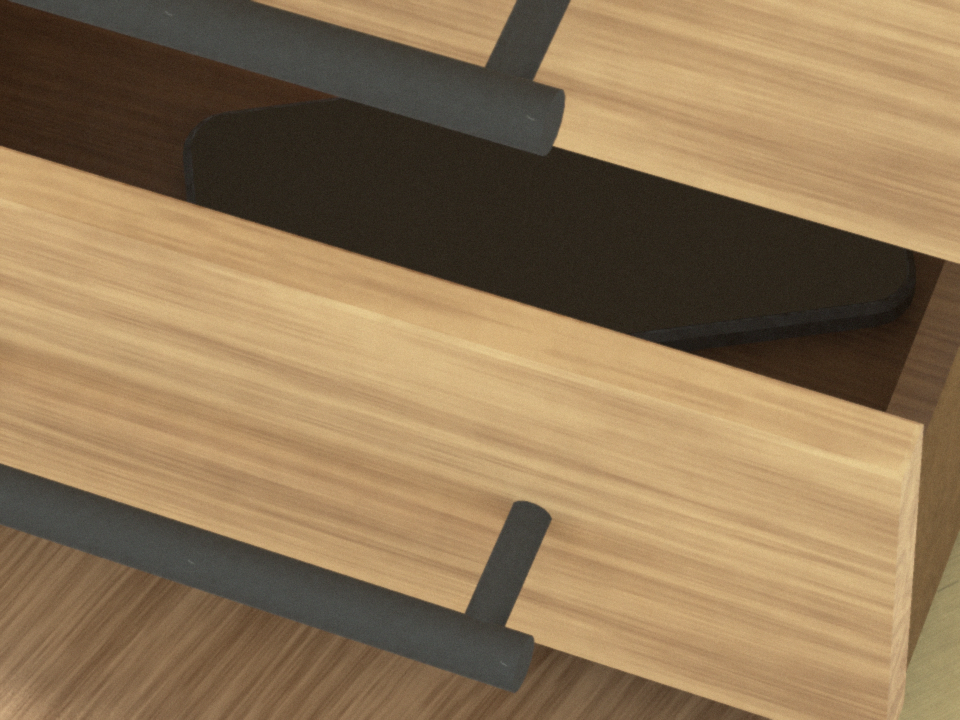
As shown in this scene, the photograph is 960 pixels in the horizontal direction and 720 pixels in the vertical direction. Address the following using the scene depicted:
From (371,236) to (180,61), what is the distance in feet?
0.227

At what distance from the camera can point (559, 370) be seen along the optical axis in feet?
2.192

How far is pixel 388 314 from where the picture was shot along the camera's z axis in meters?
0.676

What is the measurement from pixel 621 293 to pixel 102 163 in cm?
11.9

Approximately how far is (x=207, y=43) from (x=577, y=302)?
19.3cm

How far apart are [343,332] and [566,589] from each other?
0.082m

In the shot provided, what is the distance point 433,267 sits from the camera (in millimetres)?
798

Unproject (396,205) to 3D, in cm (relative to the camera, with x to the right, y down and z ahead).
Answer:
(-1.8, -3.2, 80.7)

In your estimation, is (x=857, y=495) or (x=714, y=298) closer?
(x=857, y=495)

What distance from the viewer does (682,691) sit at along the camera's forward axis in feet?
2.543

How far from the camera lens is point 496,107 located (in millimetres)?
601

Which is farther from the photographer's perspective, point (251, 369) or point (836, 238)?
point (836, 238)

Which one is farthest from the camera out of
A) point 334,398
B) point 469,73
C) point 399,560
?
point 399,560

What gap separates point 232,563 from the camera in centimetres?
70.7

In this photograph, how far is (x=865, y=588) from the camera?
69.0 centimetres

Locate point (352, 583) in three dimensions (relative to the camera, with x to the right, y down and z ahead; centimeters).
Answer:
(-2.3, 4.1, 70.4)

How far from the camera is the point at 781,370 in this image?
2.591 ft

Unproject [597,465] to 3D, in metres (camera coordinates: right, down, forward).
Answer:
(0.021, 0.019, 0.690)

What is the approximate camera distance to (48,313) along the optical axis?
0.723 m

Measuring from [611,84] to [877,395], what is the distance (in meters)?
0.162

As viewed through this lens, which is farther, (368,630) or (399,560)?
(399,560)

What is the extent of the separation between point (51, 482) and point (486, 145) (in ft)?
0.465

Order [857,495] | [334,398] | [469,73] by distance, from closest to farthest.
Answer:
[469,73]
[857,495]
[334,398]
